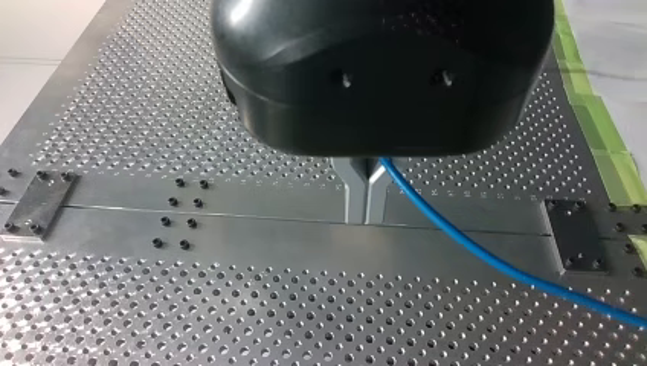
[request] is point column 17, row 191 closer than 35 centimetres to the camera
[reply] No.
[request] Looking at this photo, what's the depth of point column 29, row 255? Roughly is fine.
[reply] 51 centimetres.
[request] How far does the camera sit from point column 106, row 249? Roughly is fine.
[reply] 51 centimetres.
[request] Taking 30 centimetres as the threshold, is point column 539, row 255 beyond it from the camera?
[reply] Yes.
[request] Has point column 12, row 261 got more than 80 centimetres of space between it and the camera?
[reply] No.
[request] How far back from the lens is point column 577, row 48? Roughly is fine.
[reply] 78 centimetres.
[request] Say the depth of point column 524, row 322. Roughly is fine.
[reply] 47 centimetres.
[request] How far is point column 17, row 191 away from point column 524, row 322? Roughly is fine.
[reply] 60 centimetres.
